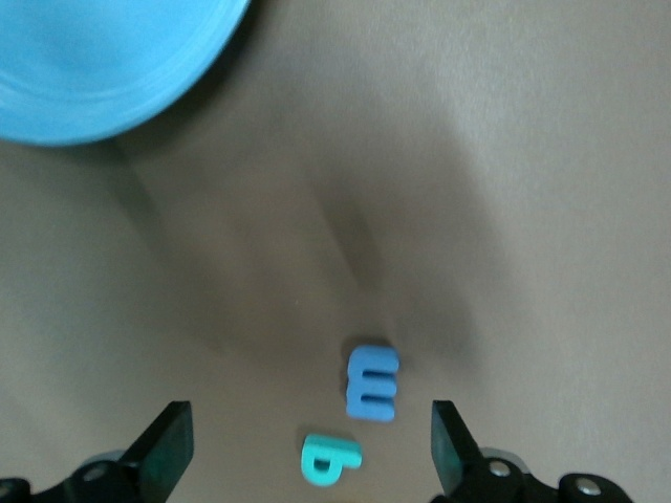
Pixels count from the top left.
The blue plate near x=85, y=74 lies to the gripper's left.
From the lens, the blue plate near x=85, y=74 is about 16.7 cm away.
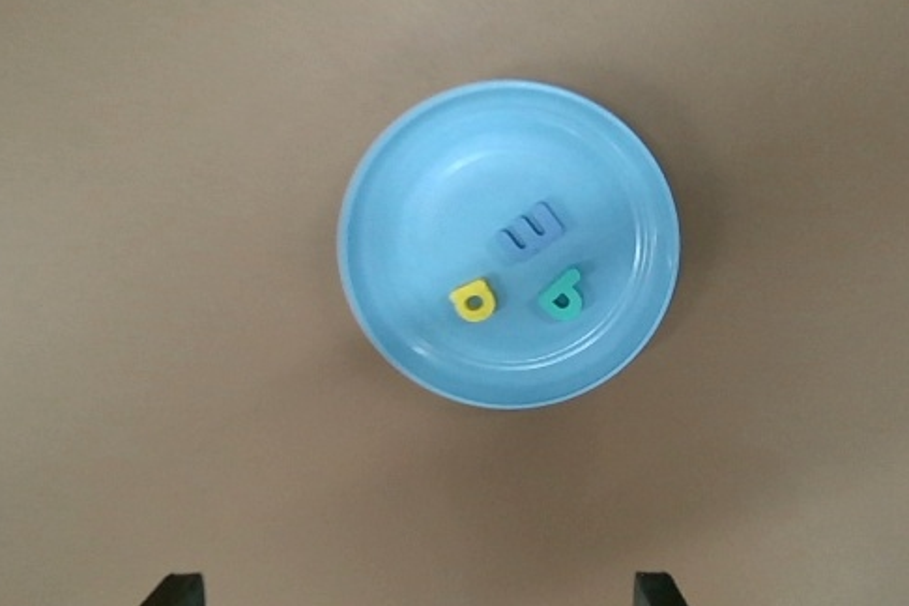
From the lens, the blue plate near x=427, y=195 is about 43.2 cm away.
